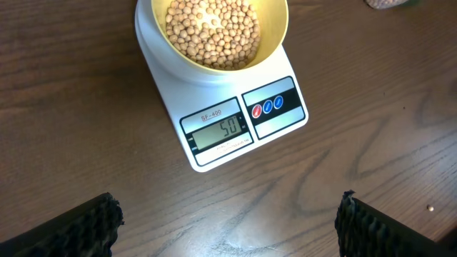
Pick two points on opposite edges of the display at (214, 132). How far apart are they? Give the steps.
Actual size ≈ 5.1 cm
Edges: (195, 141), (238, 123)
Apparent size = √((238 - 195)² + (141 - 123)²) = 47 px
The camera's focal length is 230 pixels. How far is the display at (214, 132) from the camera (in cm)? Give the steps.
Distance = focal length × actual size / apparent size = 230 × 5.1 / 47 = 25.0 cm
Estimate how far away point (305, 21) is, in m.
0.312
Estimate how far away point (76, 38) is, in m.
0.243
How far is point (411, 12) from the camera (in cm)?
35.9
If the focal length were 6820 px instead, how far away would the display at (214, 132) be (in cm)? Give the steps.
Distance = focal length × actual size / apparent size = 6820 × 5.1 / 47 = 740.0 cm
